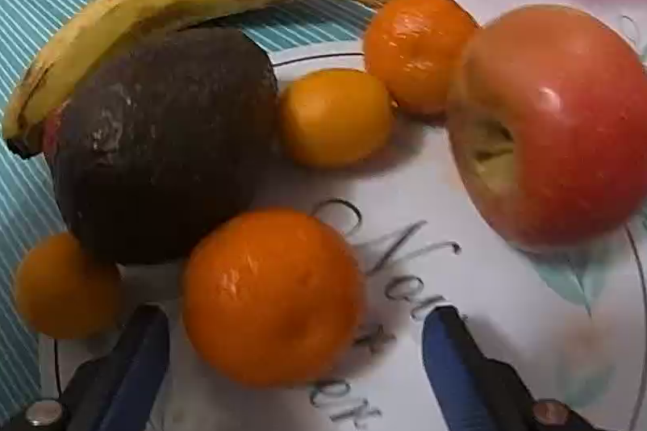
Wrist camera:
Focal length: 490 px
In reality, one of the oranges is 1.7 inches wide.
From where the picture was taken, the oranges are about 4.1 inches away.
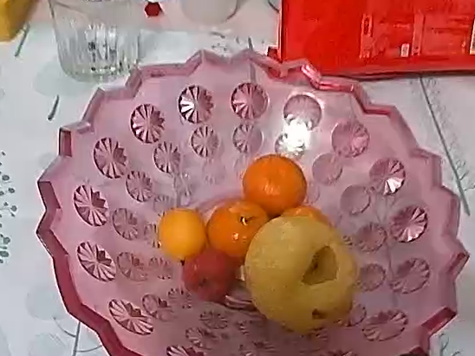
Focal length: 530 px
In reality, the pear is 2.6 inches wide.
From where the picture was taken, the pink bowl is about 11.3 inches away.
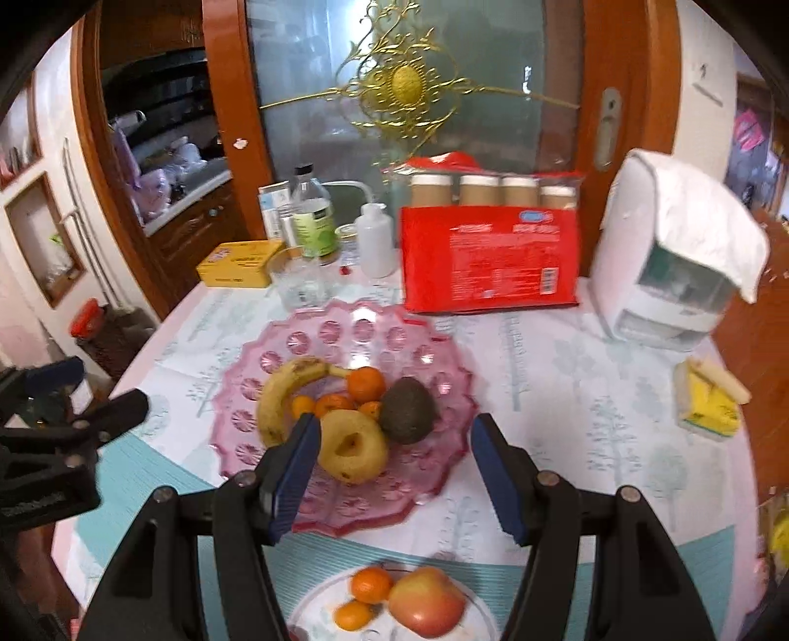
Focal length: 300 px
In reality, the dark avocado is 2.3 inches wide.
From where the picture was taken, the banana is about 12.1 inches away.
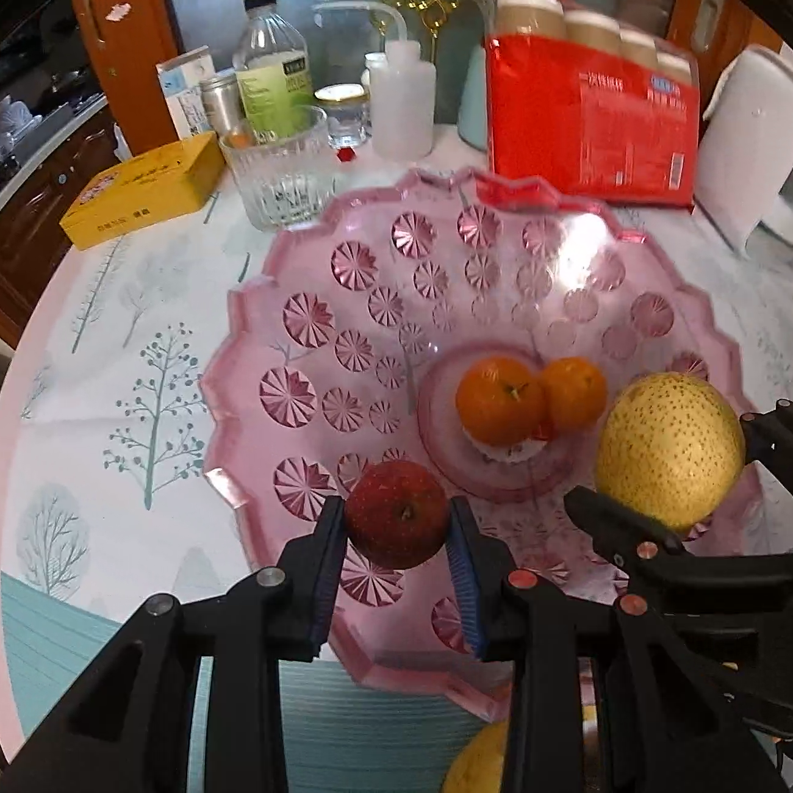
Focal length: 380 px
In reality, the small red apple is 1.2 inches wide.
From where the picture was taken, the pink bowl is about 6.0 inches away.
